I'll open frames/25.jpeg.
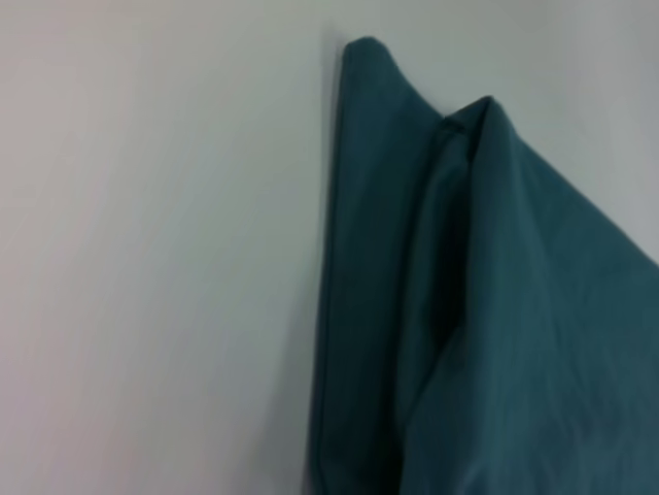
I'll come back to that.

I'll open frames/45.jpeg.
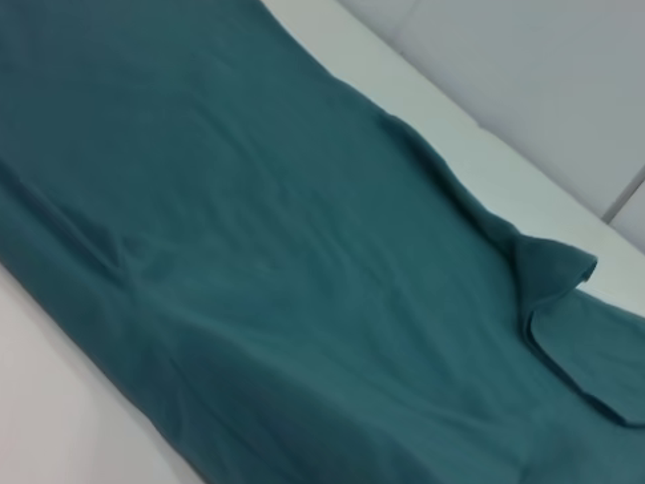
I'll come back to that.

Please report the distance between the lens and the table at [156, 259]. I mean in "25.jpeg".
approximately 183 mm
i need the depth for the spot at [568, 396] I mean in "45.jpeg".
approximately 481 mm
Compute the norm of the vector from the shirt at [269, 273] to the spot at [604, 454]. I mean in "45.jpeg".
approximately 213 mm
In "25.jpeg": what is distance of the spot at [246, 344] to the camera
approximately 197 mm
